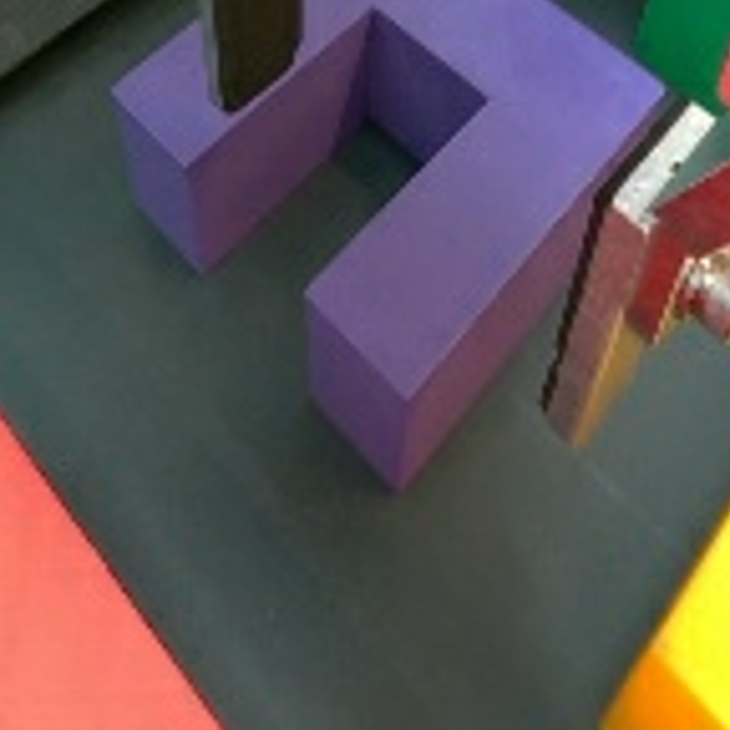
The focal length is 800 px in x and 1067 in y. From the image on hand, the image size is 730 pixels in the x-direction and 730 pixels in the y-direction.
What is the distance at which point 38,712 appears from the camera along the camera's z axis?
4.16 inches

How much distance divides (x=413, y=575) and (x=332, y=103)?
0.332 feet

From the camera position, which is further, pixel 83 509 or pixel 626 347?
pixel 83 509

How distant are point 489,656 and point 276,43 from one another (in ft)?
0.366

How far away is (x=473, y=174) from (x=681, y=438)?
6.9 centimetres

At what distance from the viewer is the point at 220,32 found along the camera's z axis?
0.545 feet

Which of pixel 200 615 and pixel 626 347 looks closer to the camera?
pixel 626 347

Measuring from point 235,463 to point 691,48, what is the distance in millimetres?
163

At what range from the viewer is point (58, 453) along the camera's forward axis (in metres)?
0.185

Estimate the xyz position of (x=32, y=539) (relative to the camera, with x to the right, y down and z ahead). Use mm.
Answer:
(-49, 20, 117)

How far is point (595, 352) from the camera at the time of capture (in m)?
0.131

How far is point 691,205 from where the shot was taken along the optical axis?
0.360ft

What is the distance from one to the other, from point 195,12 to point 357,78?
6.8 centimetres

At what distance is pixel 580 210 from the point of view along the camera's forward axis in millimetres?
191

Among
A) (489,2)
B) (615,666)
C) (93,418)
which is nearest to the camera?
(615,666)

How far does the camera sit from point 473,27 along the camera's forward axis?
0.688ft

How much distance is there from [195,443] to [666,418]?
114 mm

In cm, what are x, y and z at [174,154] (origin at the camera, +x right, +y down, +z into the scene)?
(-4.5, -3.7, 18.7)

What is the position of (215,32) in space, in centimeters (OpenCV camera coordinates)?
(-3.1, -5.2, 16.6)

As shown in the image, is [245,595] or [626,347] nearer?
[626,347]

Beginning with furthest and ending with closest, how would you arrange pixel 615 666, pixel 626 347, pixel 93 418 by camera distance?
pixel 93 418 → pixel 615 666 → pixel 626 347

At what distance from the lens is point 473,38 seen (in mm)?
208

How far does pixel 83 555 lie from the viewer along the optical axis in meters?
0.116
